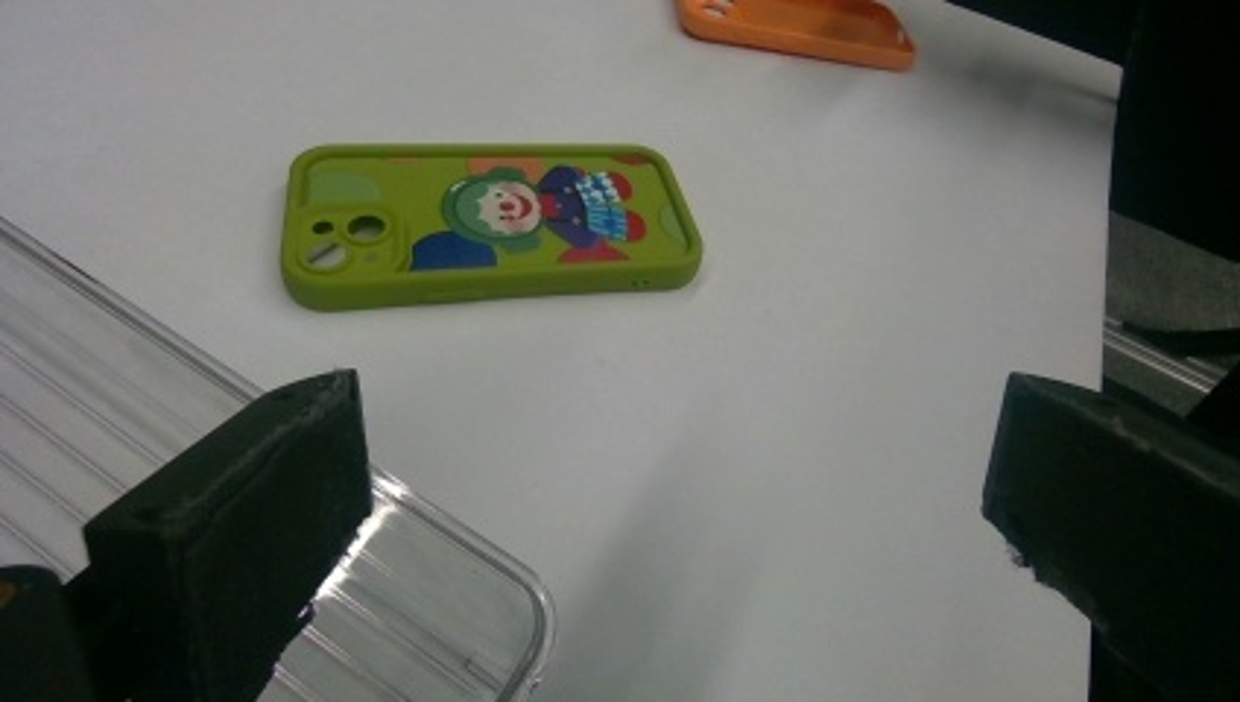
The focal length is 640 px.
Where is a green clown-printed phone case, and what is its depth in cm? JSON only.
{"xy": [419, 223], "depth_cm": 22.9}
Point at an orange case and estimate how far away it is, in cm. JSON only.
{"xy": [837, 30], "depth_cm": 41.4}
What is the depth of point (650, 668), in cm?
16.0
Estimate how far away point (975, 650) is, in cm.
17.8
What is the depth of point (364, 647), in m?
0.15
